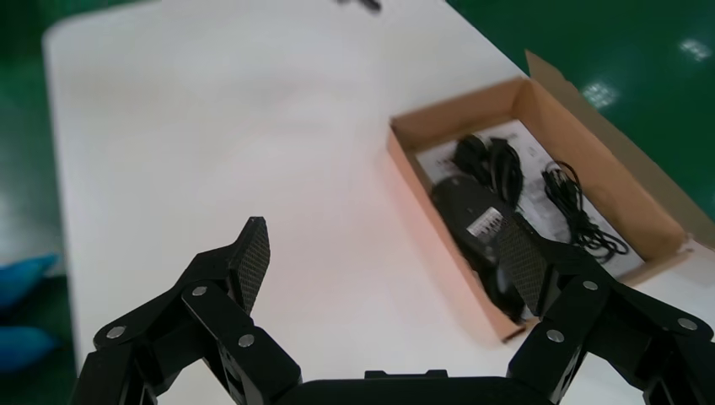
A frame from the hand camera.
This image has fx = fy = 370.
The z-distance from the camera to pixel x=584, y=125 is 42 cm.
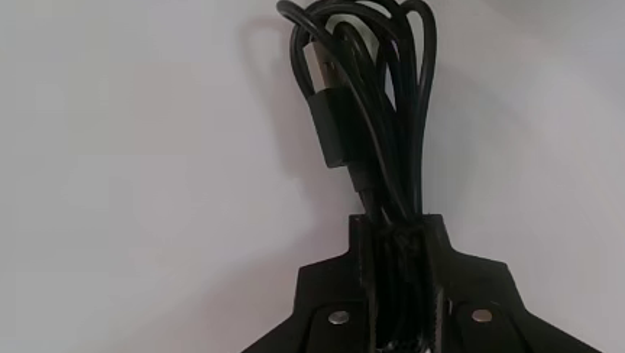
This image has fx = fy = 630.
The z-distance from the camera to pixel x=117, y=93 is 17 cm.
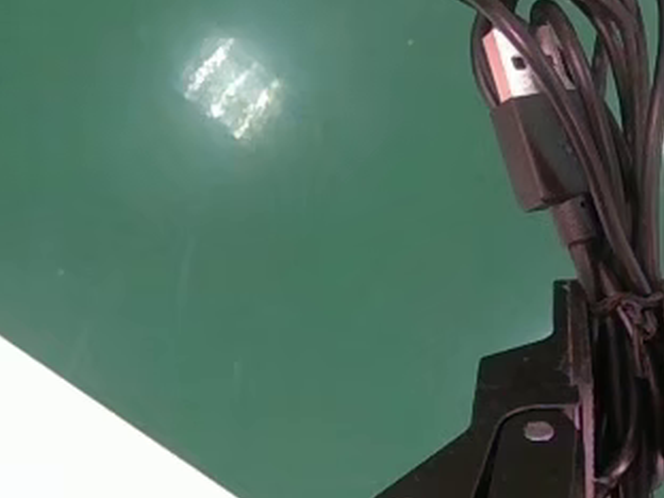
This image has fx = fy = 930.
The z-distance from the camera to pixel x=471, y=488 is 10 cm.
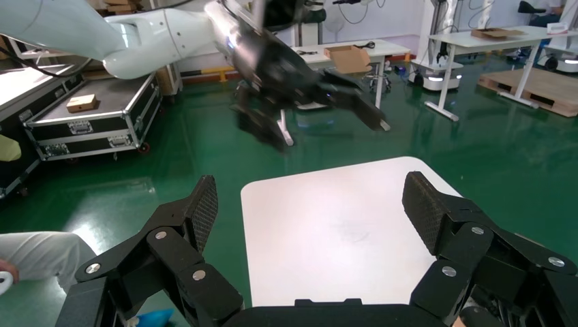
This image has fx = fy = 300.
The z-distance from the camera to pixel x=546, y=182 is 202 cm.
